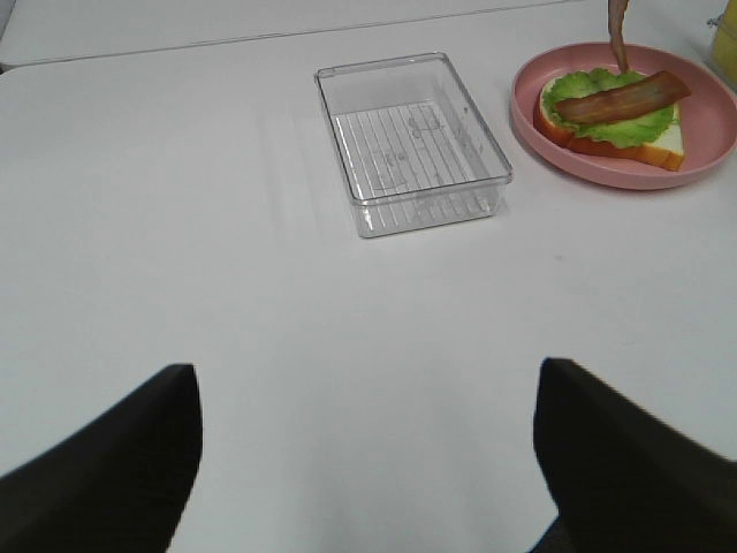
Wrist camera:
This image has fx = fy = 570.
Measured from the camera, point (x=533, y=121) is 486 mm away.
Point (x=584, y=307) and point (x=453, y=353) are 91 mm apart.
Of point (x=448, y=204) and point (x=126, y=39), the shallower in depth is point (x=448, y=204).
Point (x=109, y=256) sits 389 mm from the camera.
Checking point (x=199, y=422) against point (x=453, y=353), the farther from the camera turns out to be point (x=453, y=353).
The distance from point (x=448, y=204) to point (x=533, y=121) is 142 mm.
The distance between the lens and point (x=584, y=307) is 356 mm.
